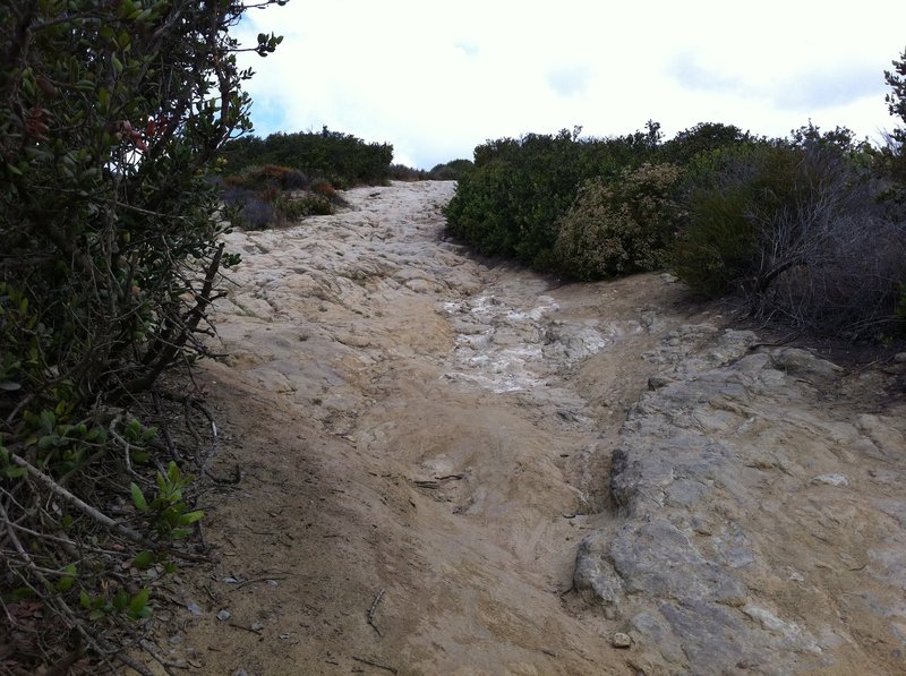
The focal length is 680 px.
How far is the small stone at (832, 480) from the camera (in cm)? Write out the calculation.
Opposite edges: (813, 478), (848, 483)
Physical span: about 21.9 cm
Span in the image = sqrt((848 - 813)^2 + (483 - 478)^2) = 35 px
Distance = focal length * physical span / span in the image = 680 * 21.9 / 35 = 425.5 cm
